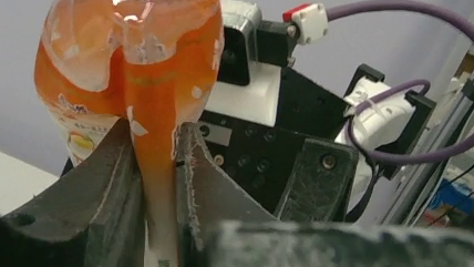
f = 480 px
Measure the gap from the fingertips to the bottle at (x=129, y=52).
Approx. 41 mm
